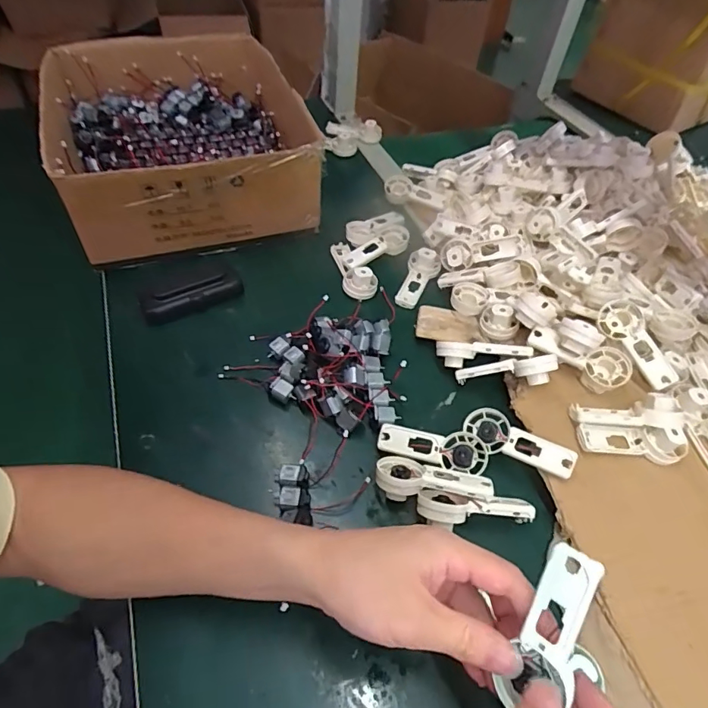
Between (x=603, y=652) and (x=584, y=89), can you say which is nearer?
(x=603, y=652)

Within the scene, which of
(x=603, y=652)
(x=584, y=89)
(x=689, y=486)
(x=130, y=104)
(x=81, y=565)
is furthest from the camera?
(x=584, y=89)

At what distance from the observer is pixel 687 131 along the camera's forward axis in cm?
98.4

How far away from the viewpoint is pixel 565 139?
708mm

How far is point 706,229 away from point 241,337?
0.610 meters

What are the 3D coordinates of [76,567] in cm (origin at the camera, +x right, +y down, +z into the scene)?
(-17.8, 13.7, 30.6)

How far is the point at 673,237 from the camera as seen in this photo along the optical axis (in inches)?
23.85

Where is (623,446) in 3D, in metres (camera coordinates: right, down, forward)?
(0.238, 0.081, 0.421)

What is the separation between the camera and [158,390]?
0.457 m

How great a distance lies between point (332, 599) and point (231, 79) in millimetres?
788

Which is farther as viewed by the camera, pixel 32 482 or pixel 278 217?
pixel 278 217

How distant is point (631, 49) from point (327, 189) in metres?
0.673

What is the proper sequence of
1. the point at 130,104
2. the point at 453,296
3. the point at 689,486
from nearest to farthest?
1. the point at 689,486
2. the point at 453,296
3. the point at 130,104

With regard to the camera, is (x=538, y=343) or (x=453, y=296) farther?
(x=453, y=296)

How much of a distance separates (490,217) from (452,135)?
35.0 cm

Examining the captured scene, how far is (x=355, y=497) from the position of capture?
0.398 meters

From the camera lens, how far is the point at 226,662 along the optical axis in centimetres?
32.3

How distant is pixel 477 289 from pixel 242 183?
285 mm

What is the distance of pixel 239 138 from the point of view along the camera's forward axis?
2.423ft

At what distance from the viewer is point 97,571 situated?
303 mm

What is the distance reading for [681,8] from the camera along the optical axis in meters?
0.815

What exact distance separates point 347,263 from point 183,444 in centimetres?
28.5

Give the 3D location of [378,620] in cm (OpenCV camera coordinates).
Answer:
(1.3, 14.3, 25.6)
